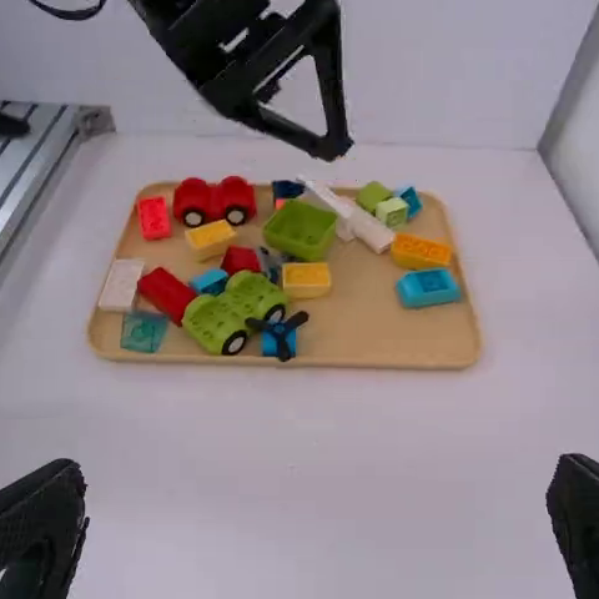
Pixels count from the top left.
Relative to my fingers, the blue block is on my right.
